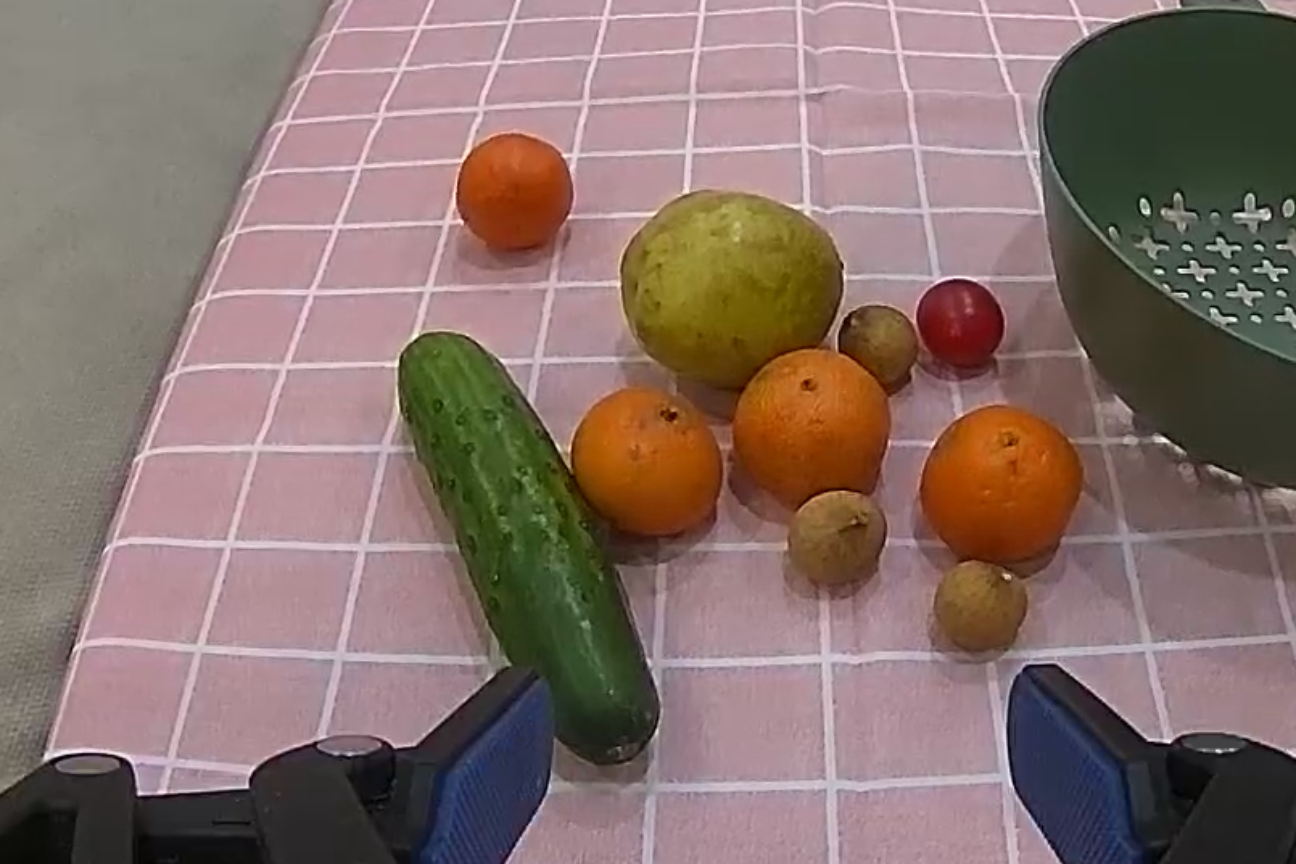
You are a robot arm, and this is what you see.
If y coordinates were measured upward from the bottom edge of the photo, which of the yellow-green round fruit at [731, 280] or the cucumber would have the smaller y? the cucumber
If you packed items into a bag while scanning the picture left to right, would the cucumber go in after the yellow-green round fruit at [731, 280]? no
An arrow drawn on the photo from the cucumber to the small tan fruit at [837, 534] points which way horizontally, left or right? right
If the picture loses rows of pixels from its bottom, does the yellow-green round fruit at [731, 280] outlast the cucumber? yes
